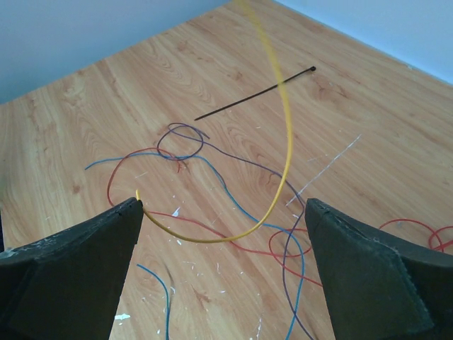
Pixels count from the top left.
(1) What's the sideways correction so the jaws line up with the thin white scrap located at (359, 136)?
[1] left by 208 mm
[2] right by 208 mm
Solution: 2
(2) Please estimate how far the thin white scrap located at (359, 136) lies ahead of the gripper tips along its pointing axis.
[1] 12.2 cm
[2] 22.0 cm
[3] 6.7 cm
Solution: 2
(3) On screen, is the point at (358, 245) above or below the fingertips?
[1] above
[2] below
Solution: 2
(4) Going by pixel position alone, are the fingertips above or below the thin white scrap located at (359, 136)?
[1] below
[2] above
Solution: 1
